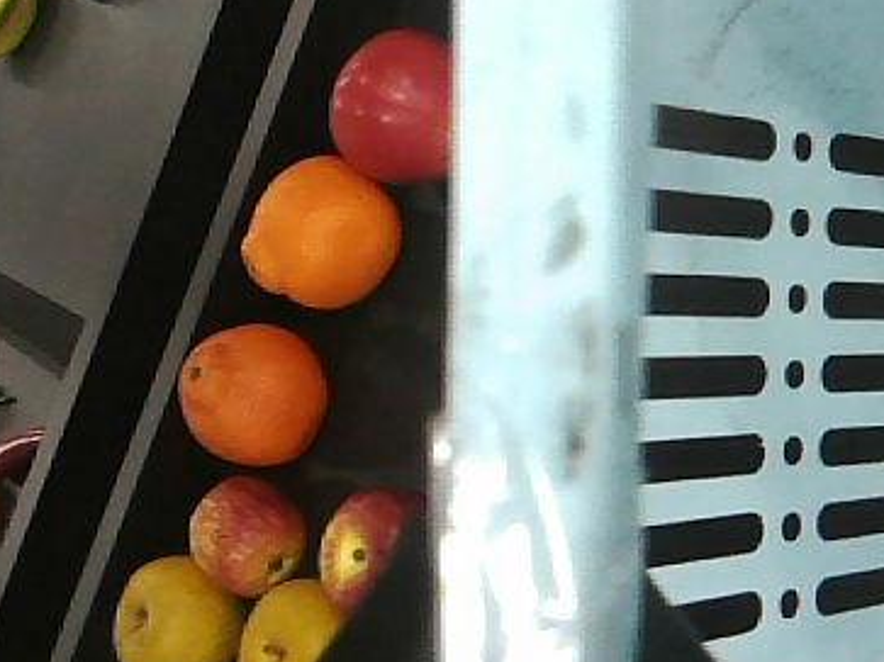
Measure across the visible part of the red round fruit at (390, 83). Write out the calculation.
Physical size ≈ 8.8 cm
Edges: (390, 30), (390, 181)
Size in pixels = 181 - 30 = 151 px
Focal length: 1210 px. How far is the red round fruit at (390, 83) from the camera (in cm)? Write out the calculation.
Depth = focal length * physical size / size in pixels = 1210 * 8.8 / 151 = 70.5 cm
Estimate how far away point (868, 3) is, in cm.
24.0
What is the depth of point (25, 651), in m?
0.873
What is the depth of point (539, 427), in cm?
7.6
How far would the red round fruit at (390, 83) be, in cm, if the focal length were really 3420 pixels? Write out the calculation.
Depth = focal length * physical size / size in pixels = 3420 * 8.8 / 151 = 199.3 cm
